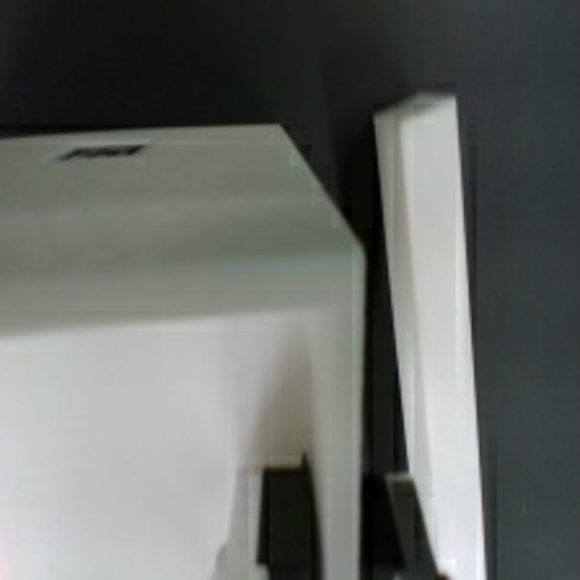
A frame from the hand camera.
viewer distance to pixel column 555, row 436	8 in
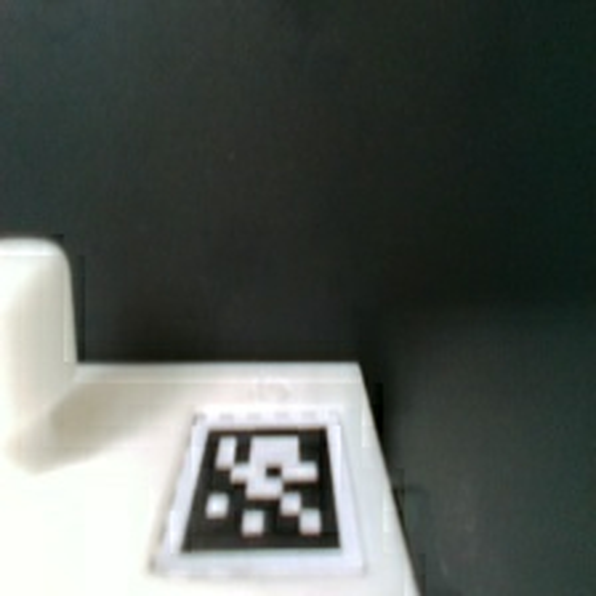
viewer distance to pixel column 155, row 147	3 in
